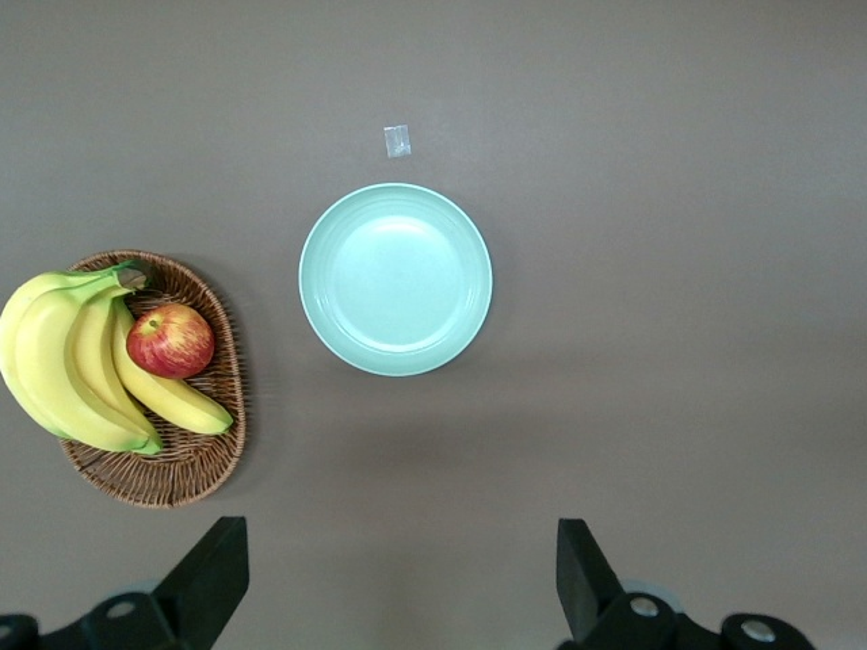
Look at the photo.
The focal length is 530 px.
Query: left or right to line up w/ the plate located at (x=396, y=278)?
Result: left
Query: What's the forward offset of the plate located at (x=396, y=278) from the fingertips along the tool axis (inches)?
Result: 15.8 inches
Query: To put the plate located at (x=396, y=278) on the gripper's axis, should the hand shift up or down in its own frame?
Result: up
